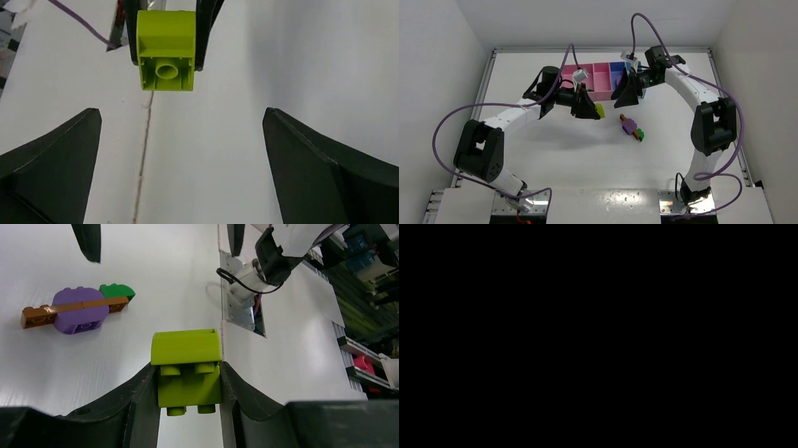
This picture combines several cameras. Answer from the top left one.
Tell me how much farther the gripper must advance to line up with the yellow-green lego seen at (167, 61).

4.7 cm.

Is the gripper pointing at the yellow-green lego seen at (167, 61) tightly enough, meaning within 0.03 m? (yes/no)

Yes.

